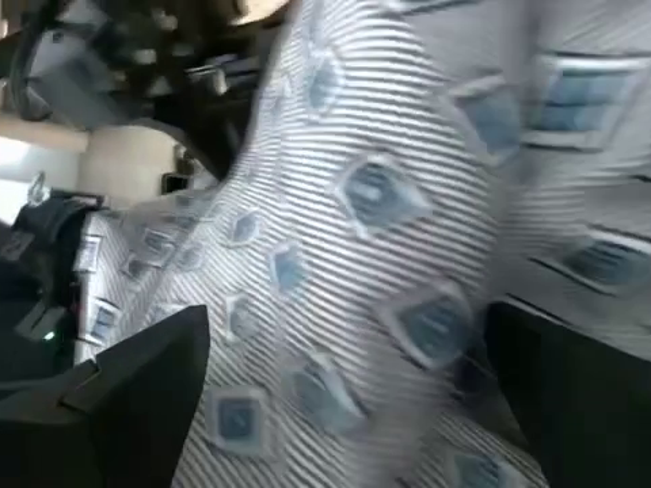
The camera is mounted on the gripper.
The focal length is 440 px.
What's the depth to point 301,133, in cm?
10.2 cm
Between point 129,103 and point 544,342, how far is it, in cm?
20.9 cm
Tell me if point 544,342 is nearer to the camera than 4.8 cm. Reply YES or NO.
NO
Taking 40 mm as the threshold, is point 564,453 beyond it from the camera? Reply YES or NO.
YES
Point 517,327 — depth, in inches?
3.7 in
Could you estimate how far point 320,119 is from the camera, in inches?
3.9 in
